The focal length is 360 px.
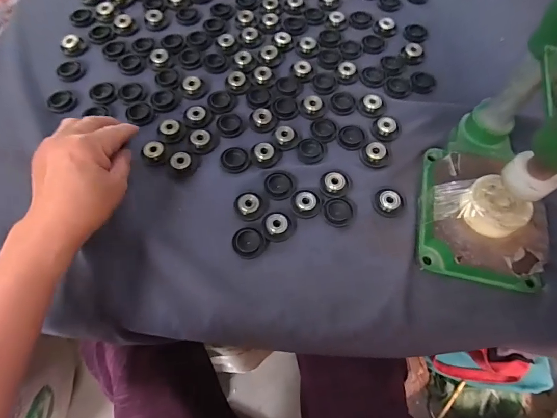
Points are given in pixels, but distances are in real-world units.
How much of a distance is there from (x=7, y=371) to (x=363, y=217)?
1.073 ft

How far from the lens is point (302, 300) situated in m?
0.340

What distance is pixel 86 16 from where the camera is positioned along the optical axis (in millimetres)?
498

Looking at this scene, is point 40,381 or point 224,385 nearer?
point 40,381

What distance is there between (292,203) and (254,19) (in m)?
0.289

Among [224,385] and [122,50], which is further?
[224,385]

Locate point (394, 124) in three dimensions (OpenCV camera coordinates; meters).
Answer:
(0.137, -0.099, 0.422)

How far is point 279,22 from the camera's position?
505 mm

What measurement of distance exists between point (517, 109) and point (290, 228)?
0.844ft

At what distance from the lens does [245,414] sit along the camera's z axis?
0.728 m

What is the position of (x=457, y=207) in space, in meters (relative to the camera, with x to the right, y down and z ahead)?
(0.177, -0.001, 0.353)

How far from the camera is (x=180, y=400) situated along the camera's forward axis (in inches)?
15.19

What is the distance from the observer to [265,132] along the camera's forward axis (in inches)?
16.92

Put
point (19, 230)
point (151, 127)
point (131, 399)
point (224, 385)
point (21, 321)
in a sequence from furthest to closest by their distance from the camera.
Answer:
1. point (224, 385)
2. point (151, 127)
3. point (131, 399)
4. point (19, 230)
5. point (21, 321)

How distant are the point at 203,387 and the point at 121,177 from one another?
24.8 centimetres

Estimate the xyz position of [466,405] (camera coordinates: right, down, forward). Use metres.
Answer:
(0.370, 0.387, 0.706)

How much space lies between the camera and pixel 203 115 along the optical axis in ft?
1.411

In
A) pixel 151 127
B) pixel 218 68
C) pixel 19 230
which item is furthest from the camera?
pixel 218 68

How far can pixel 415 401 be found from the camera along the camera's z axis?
2.409 ft

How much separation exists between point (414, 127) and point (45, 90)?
17.71 inches

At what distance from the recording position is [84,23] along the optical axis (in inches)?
19.37

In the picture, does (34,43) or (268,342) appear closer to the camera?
(268,342)

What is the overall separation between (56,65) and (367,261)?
45.1cm
